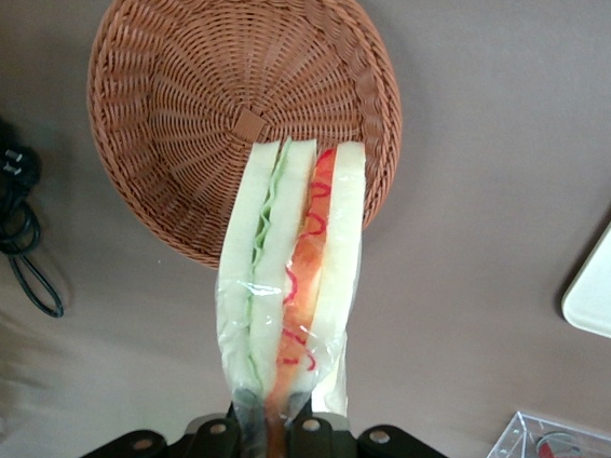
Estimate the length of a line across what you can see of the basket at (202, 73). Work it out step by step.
Real size ≈ 29.0 cm
Opposite edges: (92, 129), (401, 129)
Apparent size = 401 - 92 = 309 px
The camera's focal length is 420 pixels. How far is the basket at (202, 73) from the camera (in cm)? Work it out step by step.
Depth = focal length · real size / apparent size = 420 · 29.0 / 309 = 39.4 cm
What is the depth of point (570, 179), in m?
0.418
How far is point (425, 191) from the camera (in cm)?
44.1
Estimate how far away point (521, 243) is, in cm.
45.3
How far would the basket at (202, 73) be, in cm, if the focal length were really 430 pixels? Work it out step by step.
Depth = focal length · real size / apparent size = 430 · 29.0 / 309 = 40.4 cm
